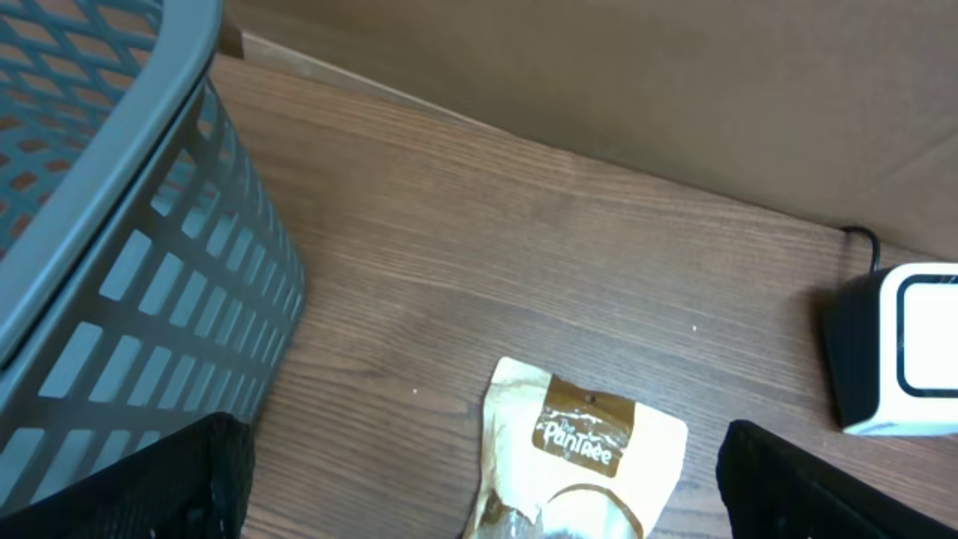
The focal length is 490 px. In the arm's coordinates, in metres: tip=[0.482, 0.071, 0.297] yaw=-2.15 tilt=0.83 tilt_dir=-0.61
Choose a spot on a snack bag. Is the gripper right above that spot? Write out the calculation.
Snack bag: at (584, 449)
Going straight down, the gripper lands at: (465, 458)
Offset right in the image ≈ 0.087 m
Offset up in the image ≈ 0.006 m
Image right, in the arm's axes = (cos(yaw), sin(yaw)) = (cos(-2.15), sin(-2.15)) = (-0.547, -0.837)
Image up, in the arm's axes = (-sin(yaw), cos(yaw)) = (0.837, -0.547)
Move = offset right * image right + offset up * image up = 0.087 * (-0.547, -0.837) + 0.006 * (0.837, -0.547) = (-0.043, -0.076) m
New position = tip + move = (0.482, 0.071) + (-0.043, -0.076) = (0.439, -0.005) m
Distance to move = sqrt((-0.043)^2 + (-0.076)^2) = 0.087 m
Lined up (within 0.02 m)? 0.087 >= 0.02, so no
